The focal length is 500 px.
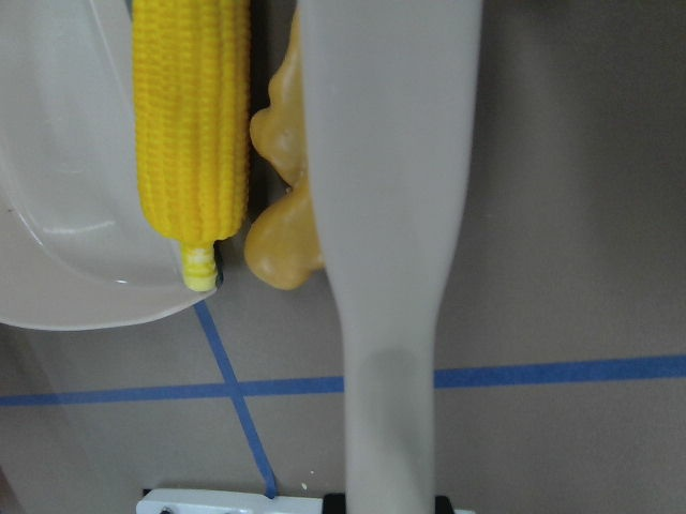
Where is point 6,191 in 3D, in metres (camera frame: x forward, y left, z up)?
(0.325, 0.222, 0.042)

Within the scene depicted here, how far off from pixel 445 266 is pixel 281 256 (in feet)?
0.340

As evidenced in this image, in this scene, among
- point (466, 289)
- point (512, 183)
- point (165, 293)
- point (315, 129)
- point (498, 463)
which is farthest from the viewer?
point (165, 293)

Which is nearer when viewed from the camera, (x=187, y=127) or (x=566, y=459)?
(x=187, y=127)

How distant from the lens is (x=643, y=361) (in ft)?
0.654

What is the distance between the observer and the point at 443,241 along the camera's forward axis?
0.404 feet

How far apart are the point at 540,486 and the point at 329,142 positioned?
0.208 metres

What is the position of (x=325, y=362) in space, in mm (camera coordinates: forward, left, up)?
(268, 10, -58)

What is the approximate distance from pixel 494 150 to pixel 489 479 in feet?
0.538

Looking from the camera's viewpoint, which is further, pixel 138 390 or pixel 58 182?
pixel 138 390

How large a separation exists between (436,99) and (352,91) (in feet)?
0.066

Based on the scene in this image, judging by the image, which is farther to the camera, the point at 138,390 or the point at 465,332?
the point at 138,390

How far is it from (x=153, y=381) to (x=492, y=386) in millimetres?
225

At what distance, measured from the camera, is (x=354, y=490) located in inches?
5.16

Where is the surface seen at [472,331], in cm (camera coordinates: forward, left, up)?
(22.6, -5.8, -3.5)

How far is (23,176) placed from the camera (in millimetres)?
312

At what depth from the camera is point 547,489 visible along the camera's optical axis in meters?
0.238

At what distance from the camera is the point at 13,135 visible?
301 mm

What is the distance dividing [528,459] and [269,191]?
180mm

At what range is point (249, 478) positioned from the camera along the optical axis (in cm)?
32.8

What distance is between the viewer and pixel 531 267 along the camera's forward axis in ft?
0.674

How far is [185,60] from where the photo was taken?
193mm

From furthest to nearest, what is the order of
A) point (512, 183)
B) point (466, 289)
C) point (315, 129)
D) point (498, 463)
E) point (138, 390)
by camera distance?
1. point (138, 390)
2. point (498, 463)
3. point (466, 289)
4. point (512, 183)
5. point (315, 129)
